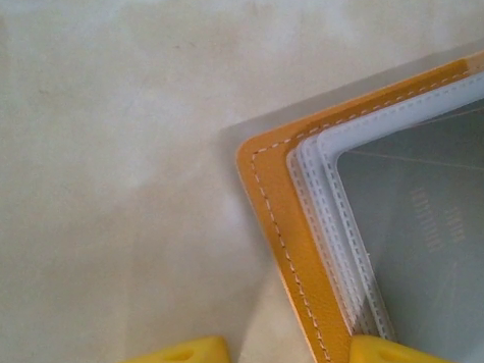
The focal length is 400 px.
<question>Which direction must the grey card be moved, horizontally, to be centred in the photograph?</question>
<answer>left</answer>
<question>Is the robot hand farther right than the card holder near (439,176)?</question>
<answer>no</answer>
